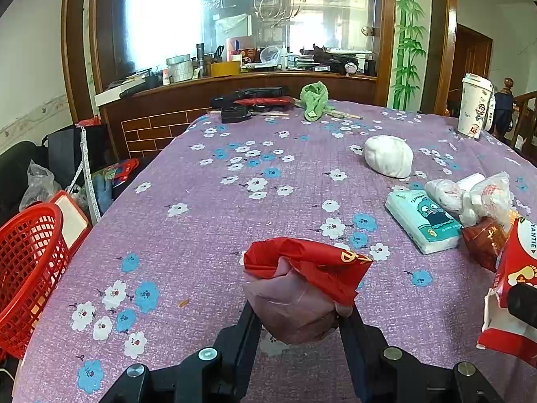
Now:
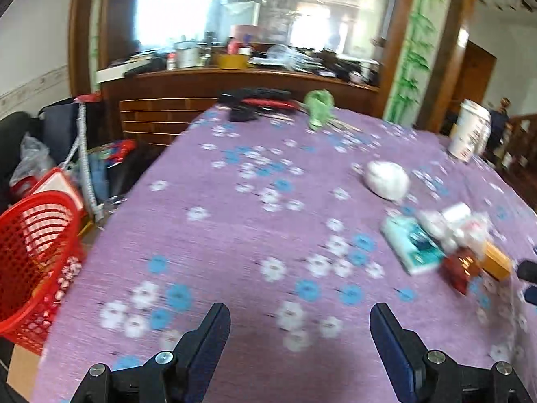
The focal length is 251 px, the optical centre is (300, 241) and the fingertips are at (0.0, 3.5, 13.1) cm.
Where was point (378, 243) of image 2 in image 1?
[383, 221]
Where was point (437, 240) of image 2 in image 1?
[452, 212]
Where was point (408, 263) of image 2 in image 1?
[420, 240]
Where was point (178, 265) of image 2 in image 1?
[150, 263]
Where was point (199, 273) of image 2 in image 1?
[170, 269]
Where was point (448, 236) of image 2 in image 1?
[465, 206]
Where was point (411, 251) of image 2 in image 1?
[423, 226]
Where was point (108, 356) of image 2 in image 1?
[73, 359]
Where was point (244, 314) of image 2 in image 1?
[215, 310]
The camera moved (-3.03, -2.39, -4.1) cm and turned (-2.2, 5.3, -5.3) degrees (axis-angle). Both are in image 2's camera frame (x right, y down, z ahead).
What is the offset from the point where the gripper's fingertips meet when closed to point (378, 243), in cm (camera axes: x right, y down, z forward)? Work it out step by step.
Match in image 1: (383, 221)
Lens distortion: small
Without the rotation = (383, 221) rotated by (2.2, -5.3, 5.3) degrees = (360, 218)
Disparity in y = 218 - 243 = -25 px
Pixels from centre = 218 - 241 = -23 px
Depth = (focal length × move down - pixels from centre × move ahead) / disparity = (251 × (-2.39) - (-23) × (-4.1)) / (-25) = (-599.89 - 94.3) / (-25) = -694.19 / (-25) = 27.8 cm
Right of the camera ≈ 9.0 cm
Down from the camera ≈ 0.2 cm
From the fingertips = (right, down, depth) - fingertips = (9.0, 0.2, 27.8) - (0.0, 3.5, 13.1) = (9.0, -3.3, 14.7) cm
Would the fingertips close on that exact spot? no
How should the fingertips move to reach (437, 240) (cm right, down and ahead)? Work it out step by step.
Match in image 1: (452, 212)
Lens distortion: large, but it has little effect on this depth
Without the rotation = (452, 212) rotated by (2.2, -5.3, 5.3) degrees = (425, 216)
Disparity in y = 216 - 240 = -24 px
Pixels from centre = 216 - 241 = -25 px
Depth = (focal length × move down - pixels from centre × move ahead) / disparity = (251 × (-2.39) - (-25) × (-4.1)) / (-24) = (-599.89 - 102.5) / (-24) = -702.39 / (-24) = 29.3 cm
Right of the camera ≈ 17.9 cm
Down from the camera ≈ -0.1 cm
From the fingertips = (right, down, depth) - fingertips = (17.9, -0.1, 29.3) - (0.0, 3.5, 13.1) = (17.9, -3.6, 16.2) cm
Would the fingertips close on that exact spot? no
